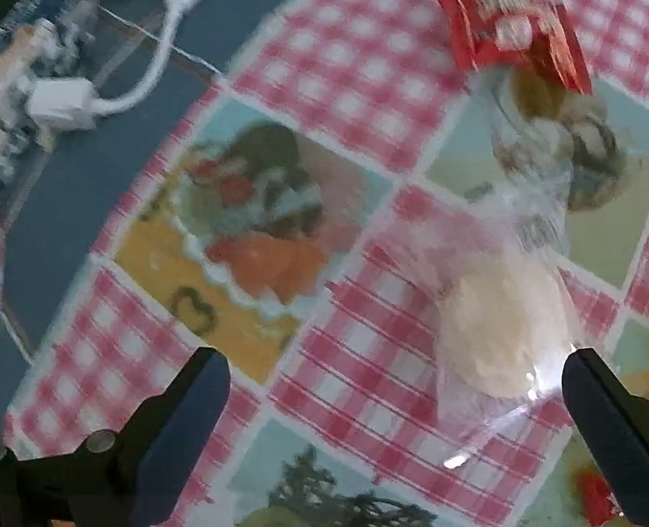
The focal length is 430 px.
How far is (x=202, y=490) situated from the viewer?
18.3 centimetres

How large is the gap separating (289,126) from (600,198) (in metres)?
0.167

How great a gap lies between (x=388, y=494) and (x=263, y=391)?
73 mm

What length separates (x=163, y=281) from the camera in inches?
8.34

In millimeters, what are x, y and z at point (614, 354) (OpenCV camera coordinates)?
(132, 46, 161)

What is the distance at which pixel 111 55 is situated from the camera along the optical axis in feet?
0.874

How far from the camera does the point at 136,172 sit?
0.232 meters

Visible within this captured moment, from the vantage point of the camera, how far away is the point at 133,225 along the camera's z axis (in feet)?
0.735

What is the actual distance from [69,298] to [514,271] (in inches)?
9.35

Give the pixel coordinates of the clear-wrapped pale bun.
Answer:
[498, 333]

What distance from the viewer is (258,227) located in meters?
0.209

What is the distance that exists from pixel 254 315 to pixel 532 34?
0.190 metres

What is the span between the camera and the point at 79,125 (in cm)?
24.3

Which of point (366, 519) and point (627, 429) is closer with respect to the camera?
point (627, 429)

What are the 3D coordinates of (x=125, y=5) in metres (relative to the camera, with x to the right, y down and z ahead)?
(-0.178, -0.208, 0.282)

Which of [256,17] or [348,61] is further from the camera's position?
[256,17]

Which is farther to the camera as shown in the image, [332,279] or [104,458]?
[332,279]

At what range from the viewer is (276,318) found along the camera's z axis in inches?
7.72
